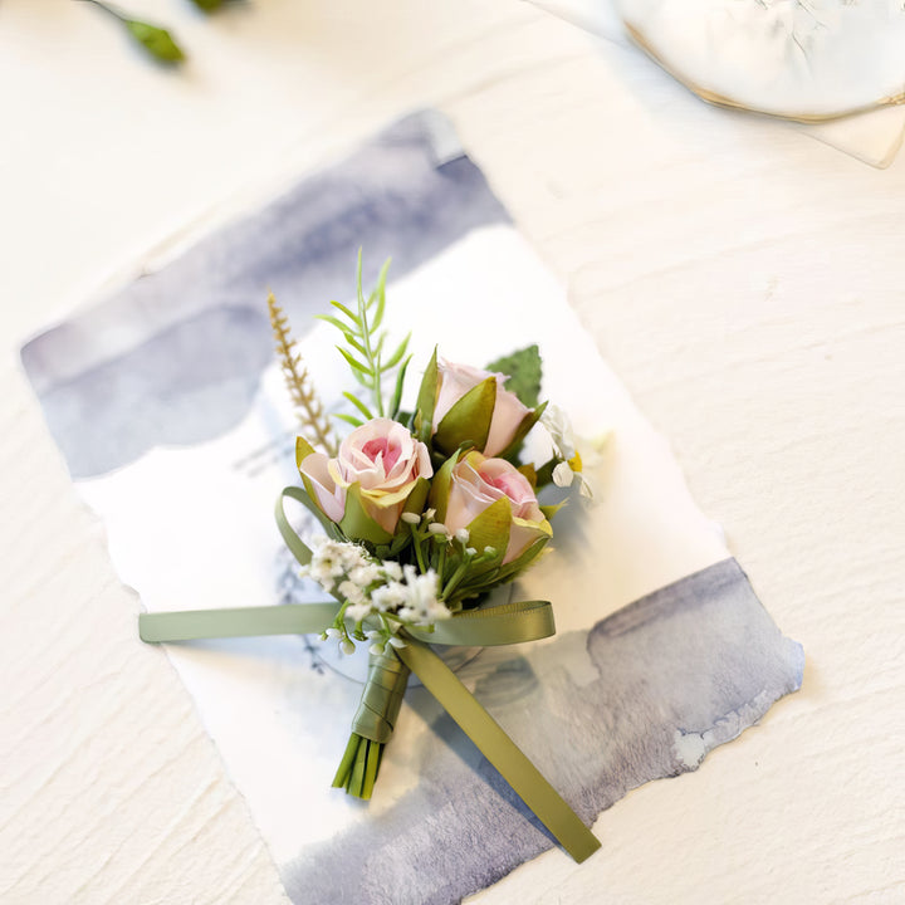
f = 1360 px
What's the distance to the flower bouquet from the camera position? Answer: It's roughly 26.9 centimeters from the lens.
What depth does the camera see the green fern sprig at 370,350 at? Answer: Roughly 28.6 centimeters.
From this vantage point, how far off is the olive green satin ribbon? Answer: Close to 28.5 centimeters.
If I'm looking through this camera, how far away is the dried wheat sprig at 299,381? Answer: The dried wheat sprig at 299,381 sits about 28.8 centimeters away.
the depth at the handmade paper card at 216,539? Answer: Estimated at 30.9 centimeters.
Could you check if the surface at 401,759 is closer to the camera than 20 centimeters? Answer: Nope.
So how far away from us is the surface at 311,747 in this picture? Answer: Roughly 29.3 centimeters.
